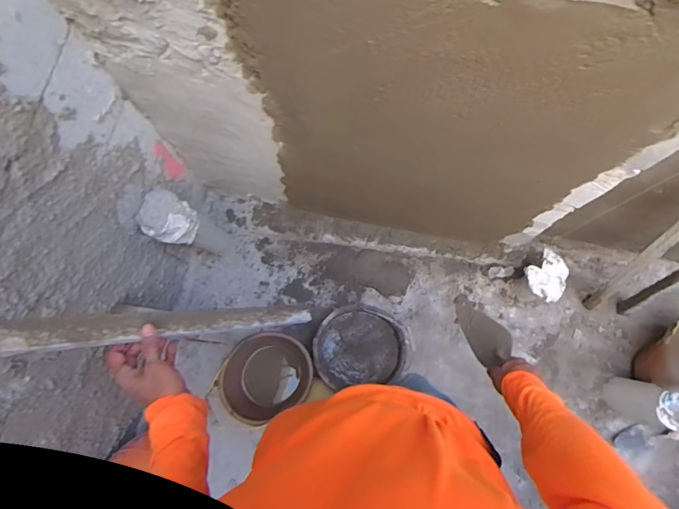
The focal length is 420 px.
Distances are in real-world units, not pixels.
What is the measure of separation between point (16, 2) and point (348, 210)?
0.984m

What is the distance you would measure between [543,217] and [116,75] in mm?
1096

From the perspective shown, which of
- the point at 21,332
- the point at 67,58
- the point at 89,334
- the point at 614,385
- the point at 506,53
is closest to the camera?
the point at 21,332

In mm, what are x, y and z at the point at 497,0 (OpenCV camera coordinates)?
(199, -319, 526)

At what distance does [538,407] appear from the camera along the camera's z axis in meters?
0.575

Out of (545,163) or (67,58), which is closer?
(67,58)

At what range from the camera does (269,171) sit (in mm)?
1301

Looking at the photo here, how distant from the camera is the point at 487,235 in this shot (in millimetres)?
1383

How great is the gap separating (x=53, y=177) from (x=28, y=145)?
79 millimetres

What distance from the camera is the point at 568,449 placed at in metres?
0.471

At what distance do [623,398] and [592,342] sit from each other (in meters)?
0.202

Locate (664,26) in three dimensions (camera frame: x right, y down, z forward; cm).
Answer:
(40.3, -28.2, 51.2)

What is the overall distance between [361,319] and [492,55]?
0.889 meters

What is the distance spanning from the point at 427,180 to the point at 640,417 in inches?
44.00

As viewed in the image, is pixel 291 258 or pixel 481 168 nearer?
pixel 481 168

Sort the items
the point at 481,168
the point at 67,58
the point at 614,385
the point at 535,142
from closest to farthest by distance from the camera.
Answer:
the point at 67,58 → the point at 535,142 → the point at 481,168 → the point at 614,385

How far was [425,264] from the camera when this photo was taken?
152.3 centimetres

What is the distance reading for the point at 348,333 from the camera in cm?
132.8

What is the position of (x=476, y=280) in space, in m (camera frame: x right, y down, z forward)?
(0.496, 0.096, 1.515)

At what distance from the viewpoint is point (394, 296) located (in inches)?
59.67

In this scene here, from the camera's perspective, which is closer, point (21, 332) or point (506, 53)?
point (21, 332)

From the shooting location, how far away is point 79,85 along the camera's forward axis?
790 millimetres

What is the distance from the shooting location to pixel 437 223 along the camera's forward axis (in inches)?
55.78
